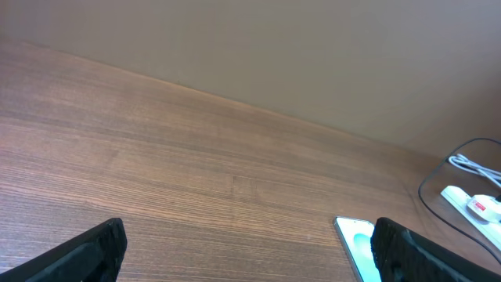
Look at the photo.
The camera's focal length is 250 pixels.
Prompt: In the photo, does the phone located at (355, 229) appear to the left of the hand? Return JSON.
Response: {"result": false}

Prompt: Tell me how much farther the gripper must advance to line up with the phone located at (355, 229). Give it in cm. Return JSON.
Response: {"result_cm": 20.3}

